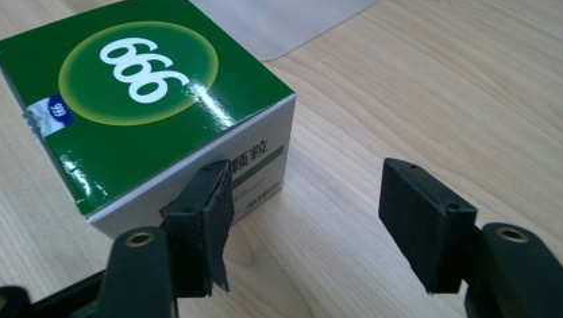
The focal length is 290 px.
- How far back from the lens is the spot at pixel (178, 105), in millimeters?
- roughly 91 mm
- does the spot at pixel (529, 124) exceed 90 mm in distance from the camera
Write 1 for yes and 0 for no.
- 1
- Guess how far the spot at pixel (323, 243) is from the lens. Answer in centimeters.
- roughly 15.6 cm
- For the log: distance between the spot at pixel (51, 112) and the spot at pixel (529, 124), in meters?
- roughly 0.278 m
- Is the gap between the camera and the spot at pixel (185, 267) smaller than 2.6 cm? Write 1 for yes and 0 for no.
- 0
